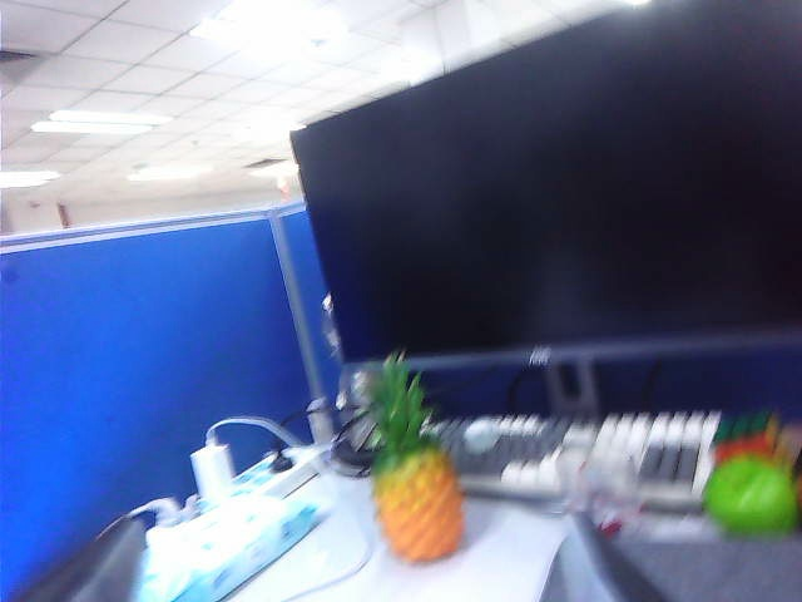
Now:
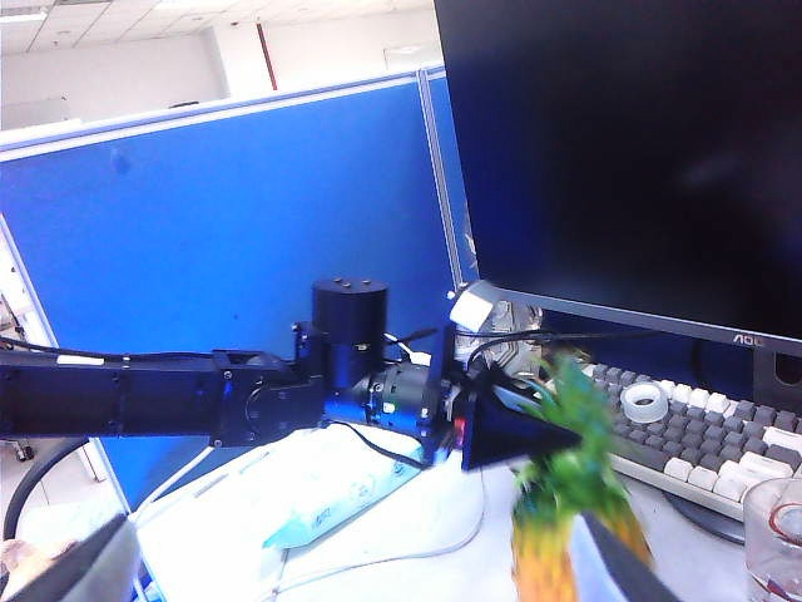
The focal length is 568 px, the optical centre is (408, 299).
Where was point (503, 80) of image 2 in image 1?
[348, 201]
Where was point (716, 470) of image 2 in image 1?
[536, 469]
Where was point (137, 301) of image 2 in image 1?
[14, 404]
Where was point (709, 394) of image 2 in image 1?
[524, 420]
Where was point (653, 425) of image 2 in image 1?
[488, 452]
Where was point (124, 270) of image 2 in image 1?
[4, 373]
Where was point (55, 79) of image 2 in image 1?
out of view
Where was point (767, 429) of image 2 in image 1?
[565, 433]
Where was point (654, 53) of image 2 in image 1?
[447, 176]
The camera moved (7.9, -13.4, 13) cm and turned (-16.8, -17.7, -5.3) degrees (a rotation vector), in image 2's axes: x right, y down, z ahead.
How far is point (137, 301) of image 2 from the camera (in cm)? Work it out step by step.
In image 1: (14, 404)
Lens distortion: small
With the camera's turn undone = (14, 404) rotated by (16.8, 17.7, 5.3) degrees = (235, 208)
Parallax in x = 235 - 137 = 98 px
Pixels from centre = 235 - 408 = -173 px
Depth = (focal length * move right - pixels from centre * move ahead) / parallax = (568 * 7.9 - (-173) * 13) / 98 = (4487.2 - (-2249)) / 98 = 6736.2 / 98 = 68.7 cm
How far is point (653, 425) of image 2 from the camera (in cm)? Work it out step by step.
In image 1: (488, 452)
Lens distortion: small
With the camera's turn undone = (488, 452) rotated by (16.8, 17.7, 5.3) degrees = (667, 302)
Parallax in y = 302 - 425 = -123 px
Pixels from centre = 302 - 299 = 3 px
Depth = (focal length * move down - pixels from centre * move ahead) / parallax = (568 * (-13.4) - 3 * 13) / (-123) = (-7611.2 - 39) / (-123) = -7650.2 / (-123) = 62.2 cm
